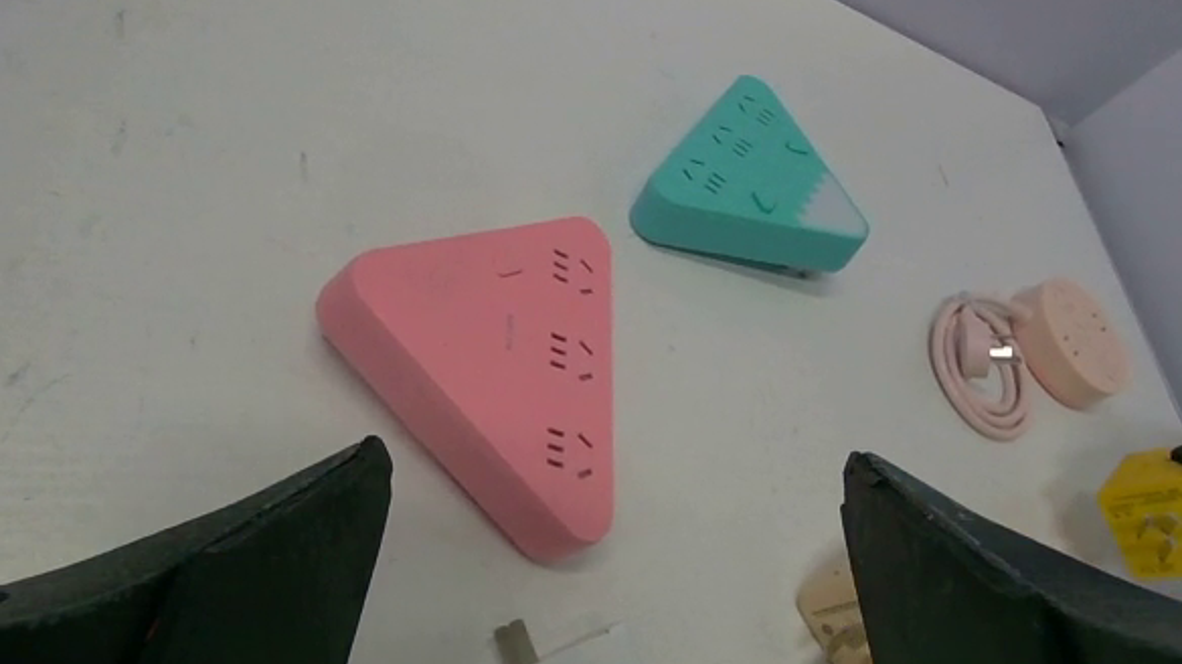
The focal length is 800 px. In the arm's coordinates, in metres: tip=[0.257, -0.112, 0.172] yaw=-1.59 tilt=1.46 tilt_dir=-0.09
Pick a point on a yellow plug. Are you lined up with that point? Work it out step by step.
Yellow plug: at (1180, 519)
Going straight down, the gripper lands at: (370, 639)
Offset right in the image: about 0.413 m
Offset up in the image: about 0.106 m
Image right, in the arm's axes = (cos(yaw), sin(yaw)) = (cos(-1.59), sin(-1.59)) = (-0.019, -1.000)
Image up, in the arm's axes = (-sin(yaw), cos(yaw)) = (1.000, -0.019)
Move = offset right * image right + offset up * image up = 0.413 * (-0.019, -1.000) + 0.106 * (1.000, -0.019) = (0.098, -0.415) m
Goal = tip + move = (0.257, -0.112) + (0.098, -0.415) = (0.355, -0.527) m
Distance to move = sqrt(0.098^2 + (-0.415)^2) = 0.426 m
Lined up (within 0.02 m)? 0.426 >= 0.02, so no
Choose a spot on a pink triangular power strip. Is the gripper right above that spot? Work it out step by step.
Pink triangular power strip: at (478, 335)
Going straight down, the gripper lands at: (370, 639)
Offset right in the image: about 0.007 m
Offset up in the image: about 0.101 m
Image right, in the arm's axes = (cos(yaw), sin(yaw)) = (cos(-1.59), sin(-1.59)) = (-0.019, -1.000)
Image up, in the arm's axes = (-sin(yaw), cos(yaw)) = (1.000, -0.019)
Move = offset right * image right + offset up * image up = 0.007 * (-0.019, -1.000) + 0.101 * (1.000, -0.019) = (0.101, -0.009) m
Goal = tip + move = (0.257, -0.112) + (0.101, -0.009) = (0.358, -0.121) m
Distance to move = sqrt(0.101^2 + (-0.009)^2) = 0.101 m
Lined up (within 0.02 m)? 0.101 >= 0.02, so no
